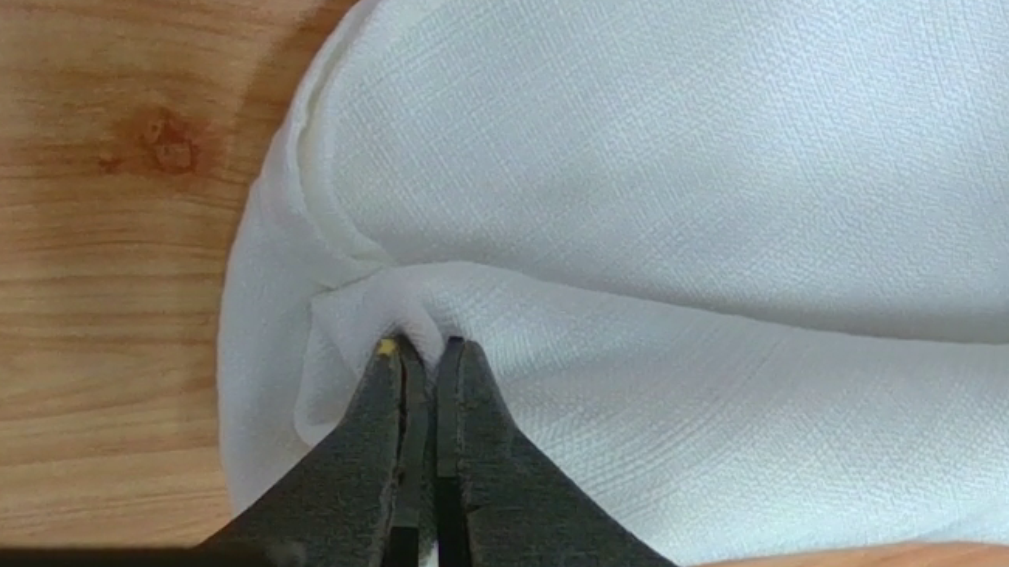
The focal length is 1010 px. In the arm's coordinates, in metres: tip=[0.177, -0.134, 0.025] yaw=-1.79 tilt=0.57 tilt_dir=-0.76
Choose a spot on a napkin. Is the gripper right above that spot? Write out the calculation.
Napkin: pixel (829, 113)
Where the gripper would land: (398, 311)
Offset right in the image ≈ 0.077 m
Offset up in the image ≈ 0.027 m
Image right, in the arm's axes = (cos(yaw), sin(yaw)) = (cos(-1.79), sin(-1.79)) = (-0.217, -0.976)
Image up, in the arm's axes = (-sin(yaw), cos(yaw)) = (0.976, -0.217)
Move = offset right × image right + offset up × image up = 0.077 × (-0.217, -0.976) + 0.027 × (0.976, -0.217) = (0.010, -0.081) m
New position = tip + move = (0.177, -0.134) + (0.010, -0.081) = (0.187, -0.215) m
Distance to move = √(0.010² + (-0.081)²) = 0.082 m
Lined up (within 0.02 m)? 0.082 ≥ 0.02, so no
